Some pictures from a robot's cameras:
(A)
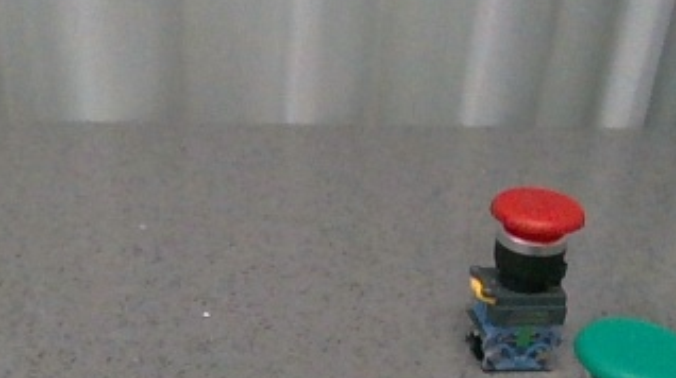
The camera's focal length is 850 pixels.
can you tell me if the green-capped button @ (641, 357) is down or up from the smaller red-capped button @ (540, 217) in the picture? Down
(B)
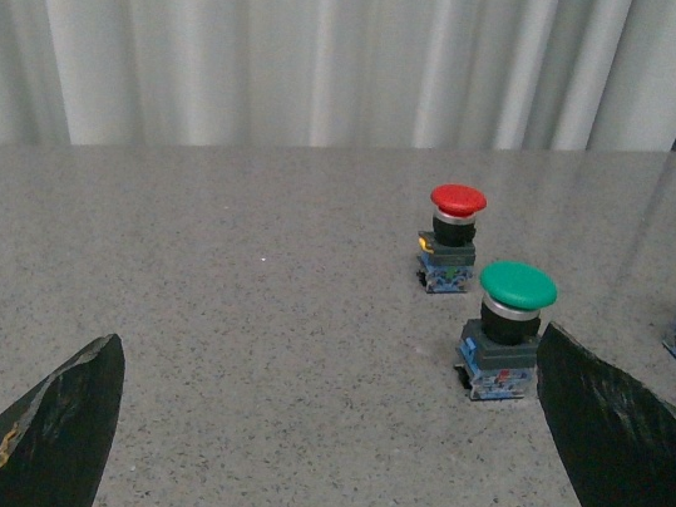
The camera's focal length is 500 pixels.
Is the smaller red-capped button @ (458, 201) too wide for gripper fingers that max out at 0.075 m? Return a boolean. False
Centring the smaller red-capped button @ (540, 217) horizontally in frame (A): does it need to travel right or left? Left
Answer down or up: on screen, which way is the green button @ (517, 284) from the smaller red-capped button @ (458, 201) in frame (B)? Down
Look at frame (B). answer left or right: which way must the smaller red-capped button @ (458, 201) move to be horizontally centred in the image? Left
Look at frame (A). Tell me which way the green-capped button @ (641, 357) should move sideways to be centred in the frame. Left
